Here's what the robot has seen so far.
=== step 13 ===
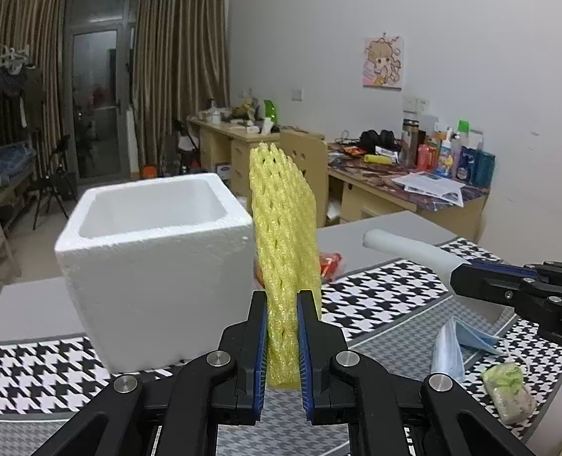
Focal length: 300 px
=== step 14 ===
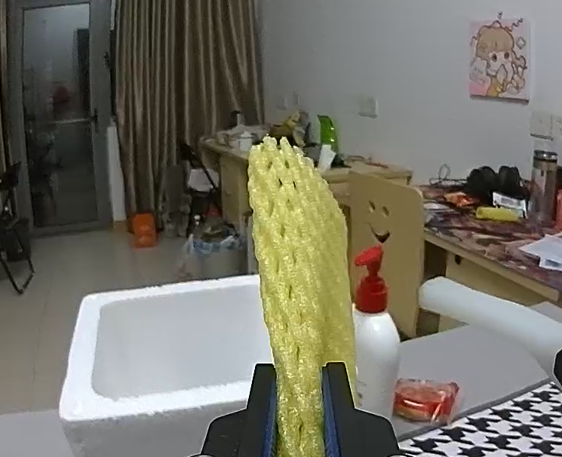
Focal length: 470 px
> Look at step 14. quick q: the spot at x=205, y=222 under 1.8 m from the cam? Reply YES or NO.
NO
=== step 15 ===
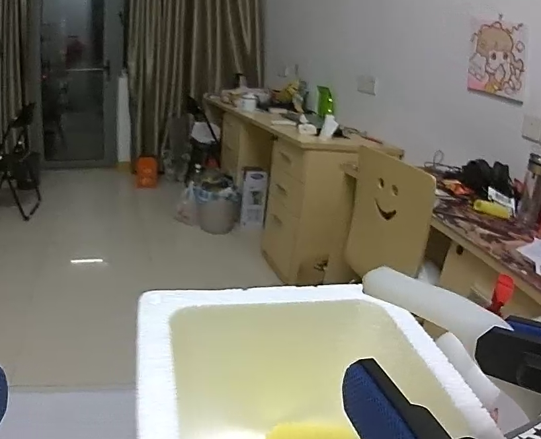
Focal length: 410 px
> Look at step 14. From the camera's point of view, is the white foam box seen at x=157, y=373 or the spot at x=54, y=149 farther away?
the spot at x=54, y=149
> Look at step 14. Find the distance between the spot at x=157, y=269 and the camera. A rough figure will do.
about 2.91 m
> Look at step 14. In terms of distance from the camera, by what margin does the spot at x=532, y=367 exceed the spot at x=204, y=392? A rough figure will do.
about 0.28 m
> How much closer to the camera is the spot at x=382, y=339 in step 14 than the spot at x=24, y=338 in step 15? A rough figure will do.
0.97 m
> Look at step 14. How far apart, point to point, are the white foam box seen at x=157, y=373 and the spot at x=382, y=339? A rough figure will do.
about 0.20 m
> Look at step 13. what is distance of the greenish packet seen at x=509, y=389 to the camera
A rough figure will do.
about 0.23 m
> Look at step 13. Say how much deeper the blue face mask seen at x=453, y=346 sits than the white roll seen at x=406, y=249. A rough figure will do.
about 0.10 m
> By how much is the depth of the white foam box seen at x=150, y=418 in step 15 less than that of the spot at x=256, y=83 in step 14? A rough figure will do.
3.63 m
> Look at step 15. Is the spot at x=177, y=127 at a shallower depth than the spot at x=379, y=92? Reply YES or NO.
NO
